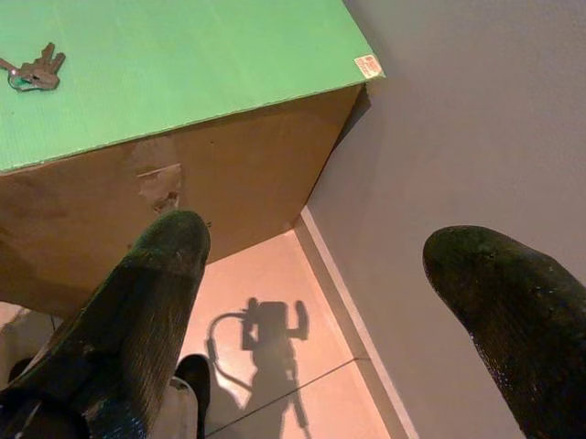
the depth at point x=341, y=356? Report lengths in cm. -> 73.7cm
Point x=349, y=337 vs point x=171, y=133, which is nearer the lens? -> point x=171, y=133
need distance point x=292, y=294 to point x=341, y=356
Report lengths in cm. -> 15.6cm
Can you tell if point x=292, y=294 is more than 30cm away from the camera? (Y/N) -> Y
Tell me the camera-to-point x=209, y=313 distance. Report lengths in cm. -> 73.1cm
